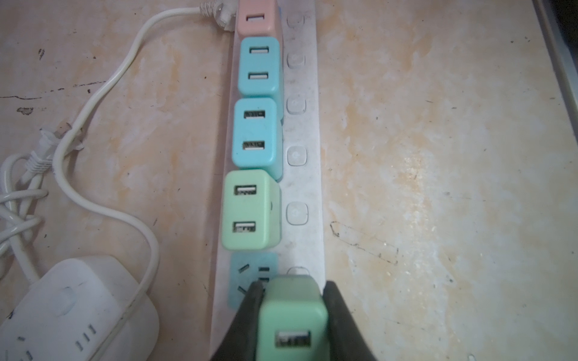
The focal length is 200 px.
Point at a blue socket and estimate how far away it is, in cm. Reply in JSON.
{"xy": [257, 131], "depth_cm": 11.6}
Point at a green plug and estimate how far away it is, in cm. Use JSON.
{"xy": [292, 331], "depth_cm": 7.0}
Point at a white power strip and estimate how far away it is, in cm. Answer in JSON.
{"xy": [65, 316], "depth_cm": 14.8}
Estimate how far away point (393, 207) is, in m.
0.17
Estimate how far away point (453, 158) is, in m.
0.17
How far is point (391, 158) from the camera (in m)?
0.18
